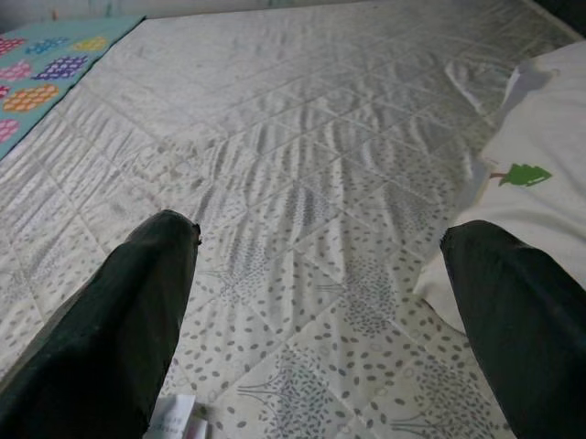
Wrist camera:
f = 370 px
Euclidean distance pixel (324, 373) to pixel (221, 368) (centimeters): 10.9
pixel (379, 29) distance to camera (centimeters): 103.5
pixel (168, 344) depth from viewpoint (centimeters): 8.1
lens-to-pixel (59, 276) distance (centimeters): 50.8
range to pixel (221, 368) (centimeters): 39.3
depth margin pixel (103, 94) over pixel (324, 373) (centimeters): 53.3
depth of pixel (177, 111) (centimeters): 80.9
